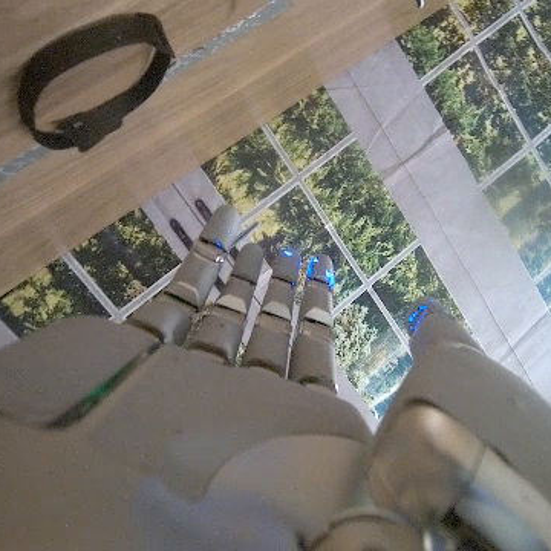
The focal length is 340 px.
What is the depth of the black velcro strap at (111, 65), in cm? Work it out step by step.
Physical size ≈ 9.4 cm
Edge pixels: (27, 126), (163, 29)
Size in the image = √((163 − 27)² + (126 − 29)²) = 167 px
Distance = focal length × physical size / size in the image = 340 × 9.4 / 167 = 19.1 cm
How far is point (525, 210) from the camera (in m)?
0.620
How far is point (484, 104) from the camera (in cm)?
59.5
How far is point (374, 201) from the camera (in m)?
0.561
